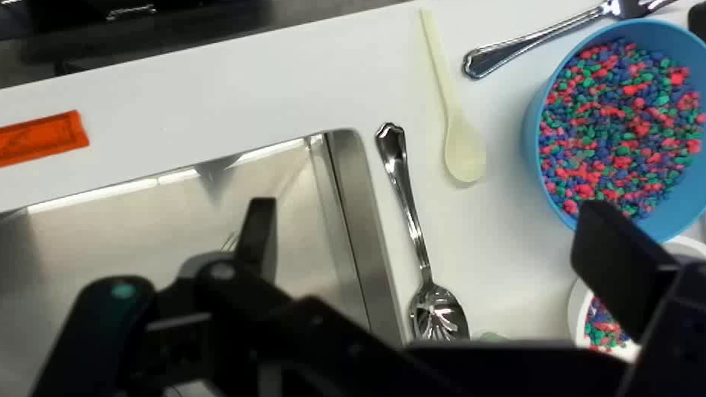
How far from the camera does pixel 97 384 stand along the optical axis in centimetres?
8.4

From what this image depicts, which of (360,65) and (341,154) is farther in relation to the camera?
(341,154)

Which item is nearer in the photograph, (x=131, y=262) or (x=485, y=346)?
(x=485, y=346)

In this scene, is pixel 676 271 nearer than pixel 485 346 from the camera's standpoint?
No

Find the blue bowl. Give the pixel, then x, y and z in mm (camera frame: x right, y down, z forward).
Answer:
(683, 207), at (272, 7, 476)

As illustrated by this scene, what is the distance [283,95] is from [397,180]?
0.12 metres

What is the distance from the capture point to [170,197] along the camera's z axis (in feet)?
1.88

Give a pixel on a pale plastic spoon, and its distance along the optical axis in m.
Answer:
(449, 102), 0.452 m

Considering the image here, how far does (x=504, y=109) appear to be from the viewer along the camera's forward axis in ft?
1.54

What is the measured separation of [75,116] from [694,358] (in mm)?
399

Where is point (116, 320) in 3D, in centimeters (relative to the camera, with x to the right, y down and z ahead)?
(-4.2, 2.2, 9.8)

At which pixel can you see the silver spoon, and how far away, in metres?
[411, 215], 0.463 metres

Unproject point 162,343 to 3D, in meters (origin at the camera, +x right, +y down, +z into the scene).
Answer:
(-0.038, 0.029, 0.110)

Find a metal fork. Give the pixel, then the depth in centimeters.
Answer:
(544, 34), 46.9 centimeters

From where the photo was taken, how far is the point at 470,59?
1.489 ft

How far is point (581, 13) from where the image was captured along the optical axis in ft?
1.57

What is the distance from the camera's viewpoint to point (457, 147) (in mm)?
456

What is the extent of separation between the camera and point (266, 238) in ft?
0.43

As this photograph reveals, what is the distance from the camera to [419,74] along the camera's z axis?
0.45 m

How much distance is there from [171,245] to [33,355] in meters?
0.18

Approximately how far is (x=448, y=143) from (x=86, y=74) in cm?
28.3
